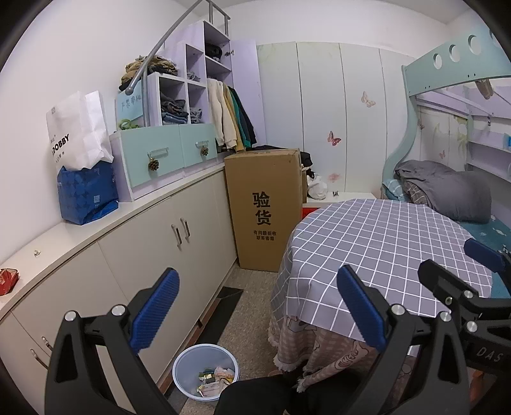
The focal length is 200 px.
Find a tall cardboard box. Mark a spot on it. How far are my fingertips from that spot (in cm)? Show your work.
Where the fingertips would meet: at (256, 264), depth ≈ 13.1 cm
Tall cardboard box: at (263, 180), depth ≈ 112.6 cm
Ahead = object depth - fingertip depth = 112.6 - 13.1 = 99.5 cm
Right of the fingertips ≈ 3.8 cm
Down from the fingertips ≈ -22.4 cm
Total distance = √(ahead² + right² + down²) = √(99.5² + 3.8² + (-22.4)²) = 102.1 cm
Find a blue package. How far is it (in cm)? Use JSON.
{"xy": [89, 183], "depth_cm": 49.2}
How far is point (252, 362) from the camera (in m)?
0.730
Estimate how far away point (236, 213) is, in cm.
126.3
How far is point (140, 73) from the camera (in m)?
0.599
